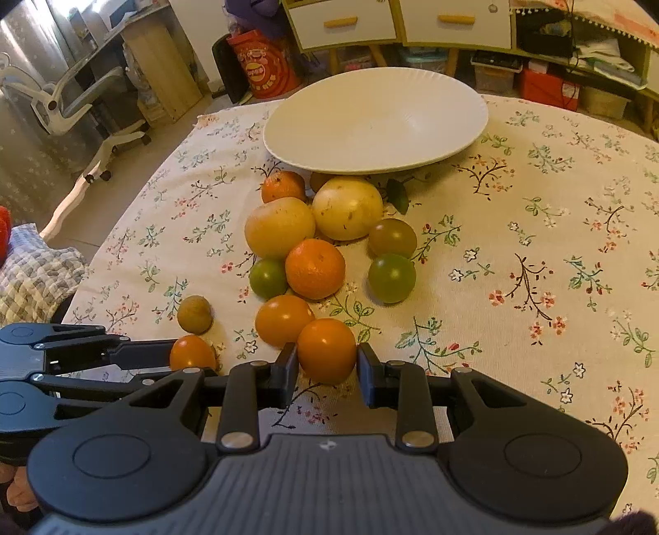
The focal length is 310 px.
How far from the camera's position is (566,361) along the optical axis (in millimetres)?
129

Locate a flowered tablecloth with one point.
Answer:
(535, 246)

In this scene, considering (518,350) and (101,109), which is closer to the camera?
(518,350)

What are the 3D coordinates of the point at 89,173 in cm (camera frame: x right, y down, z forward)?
(-149.7, -67.4, 141.2)

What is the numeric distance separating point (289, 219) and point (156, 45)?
177.3 cm

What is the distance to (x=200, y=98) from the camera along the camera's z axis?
4.960ft

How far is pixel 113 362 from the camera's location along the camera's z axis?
15.9 cm

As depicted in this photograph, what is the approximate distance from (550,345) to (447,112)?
8.84 inches

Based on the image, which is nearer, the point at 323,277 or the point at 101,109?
the point at 323,277

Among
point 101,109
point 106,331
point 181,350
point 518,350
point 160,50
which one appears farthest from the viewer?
point 101,109

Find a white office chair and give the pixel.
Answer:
(74, 103)

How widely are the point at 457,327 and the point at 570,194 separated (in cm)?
16.0

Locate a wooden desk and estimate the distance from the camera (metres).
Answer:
[161, 61], 1.178 metres

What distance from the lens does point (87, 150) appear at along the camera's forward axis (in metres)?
1.404

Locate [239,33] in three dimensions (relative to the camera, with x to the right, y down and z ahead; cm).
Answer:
(-36.8, -104.0, 94.4)

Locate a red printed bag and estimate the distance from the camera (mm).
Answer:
(263, 66), 1044 mm

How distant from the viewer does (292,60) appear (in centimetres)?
108.1

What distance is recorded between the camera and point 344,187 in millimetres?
203

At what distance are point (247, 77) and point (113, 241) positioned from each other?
3.891 feet

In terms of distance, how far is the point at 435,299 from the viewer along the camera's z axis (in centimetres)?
17.4

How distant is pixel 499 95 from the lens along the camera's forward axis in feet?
2.687
